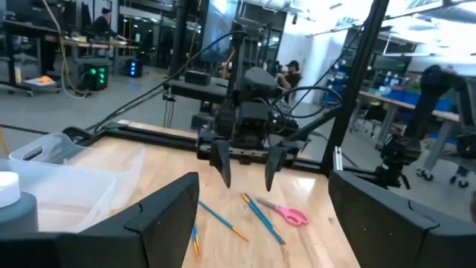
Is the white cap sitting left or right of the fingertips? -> Left.
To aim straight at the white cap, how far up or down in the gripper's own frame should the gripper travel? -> 58 millimeters down.
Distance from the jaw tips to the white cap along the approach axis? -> 90 millimeters.
